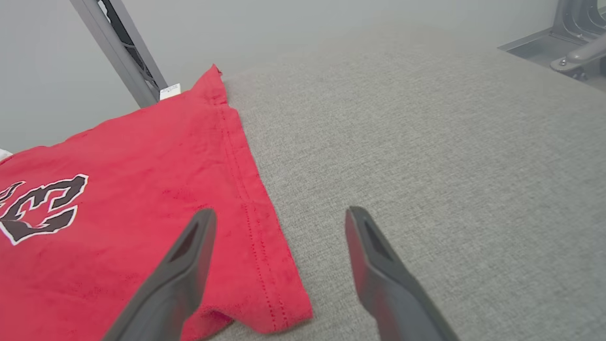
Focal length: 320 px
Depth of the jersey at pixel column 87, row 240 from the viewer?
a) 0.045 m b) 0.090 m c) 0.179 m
c) 0.179 m
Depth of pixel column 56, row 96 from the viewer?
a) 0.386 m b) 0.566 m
b) 0.566 m
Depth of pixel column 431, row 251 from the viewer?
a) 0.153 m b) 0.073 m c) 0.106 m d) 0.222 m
a) 0.153 m
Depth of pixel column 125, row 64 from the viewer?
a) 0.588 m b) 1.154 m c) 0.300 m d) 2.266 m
a) 0.588 m
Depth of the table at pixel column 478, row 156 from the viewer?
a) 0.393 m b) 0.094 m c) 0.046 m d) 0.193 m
d) 0.193 m
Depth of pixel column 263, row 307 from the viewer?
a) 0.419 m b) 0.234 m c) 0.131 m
c) 0.131 m
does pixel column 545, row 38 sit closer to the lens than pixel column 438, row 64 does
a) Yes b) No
b) No
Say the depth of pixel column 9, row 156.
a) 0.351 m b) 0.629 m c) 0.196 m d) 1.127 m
a) 0.351 m
